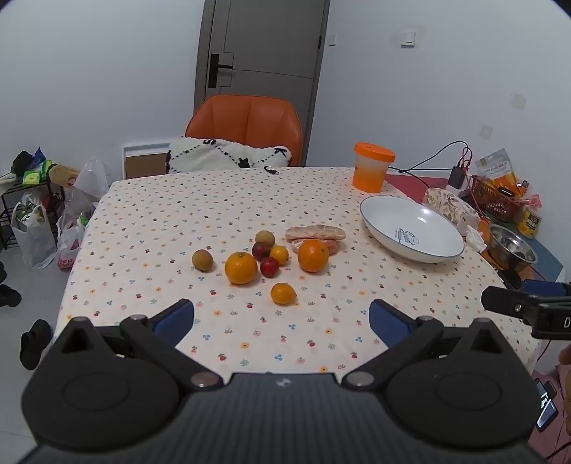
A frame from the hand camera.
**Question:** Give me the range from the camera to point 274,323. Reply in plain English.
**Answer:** 26.5 cm from the camera.

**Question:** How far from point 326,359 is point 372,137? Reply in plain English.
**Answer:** Close to 136.6 cm.

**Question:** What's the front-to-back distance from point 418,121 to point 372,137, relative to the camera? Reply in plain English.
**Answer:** Around 30.6 cm, I think.

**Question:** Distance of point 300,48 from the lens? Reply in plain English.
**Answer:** I'd say 149.6 cm.

